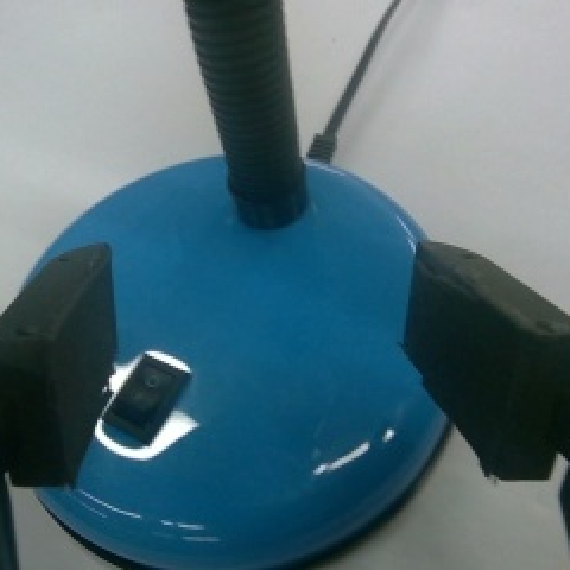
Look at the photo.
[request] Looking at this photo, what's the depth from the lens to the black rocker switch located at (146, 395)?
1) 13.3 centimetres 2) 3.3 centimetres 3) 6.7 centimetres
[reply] 1) 13.3 centimetres
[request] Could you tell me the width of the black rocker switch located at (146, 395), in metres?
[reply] 0.014 metres.
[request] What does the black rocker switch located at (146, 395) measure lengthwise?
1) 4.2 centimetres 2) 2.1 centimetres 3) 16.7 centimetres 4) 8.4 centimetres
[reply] 2) 2.1 centimetres
